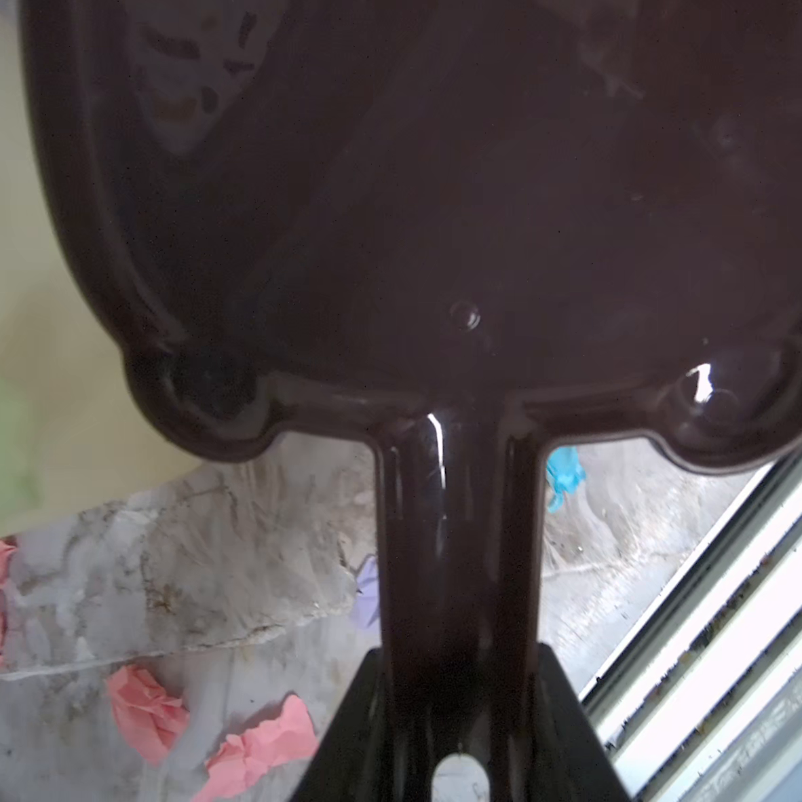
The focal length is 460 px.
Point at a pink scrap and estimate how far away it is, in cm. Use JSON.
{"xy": [278, 741], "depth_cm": 30.2}
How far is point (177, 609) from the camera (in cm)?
31.5
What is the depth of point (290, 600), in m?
0.30
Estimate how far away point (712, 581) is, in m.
0.25
